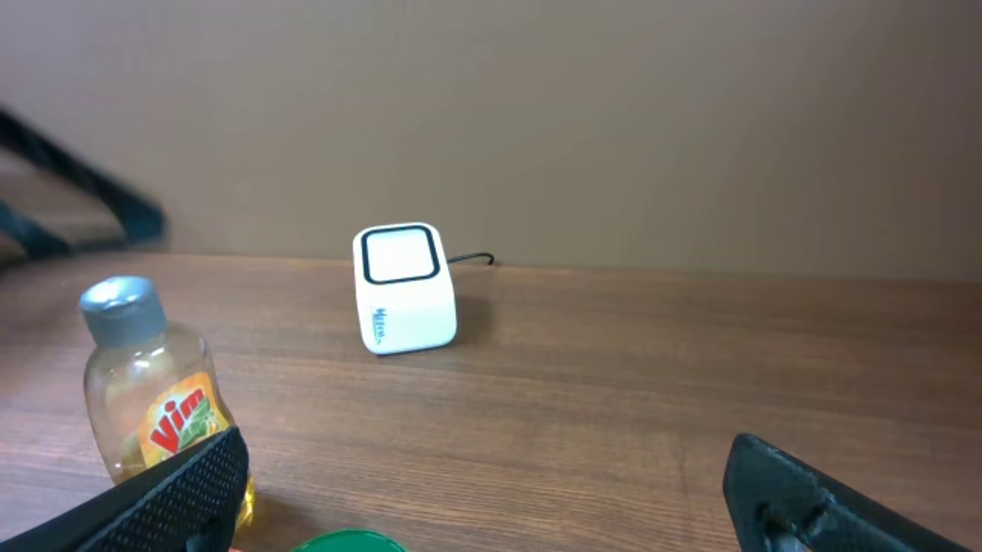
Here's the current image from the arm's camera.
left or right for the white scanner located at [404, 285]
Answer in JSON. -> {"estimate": "left"}
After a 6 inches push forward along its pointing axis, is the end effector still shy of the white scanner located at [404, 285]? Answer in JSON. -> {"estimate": true}
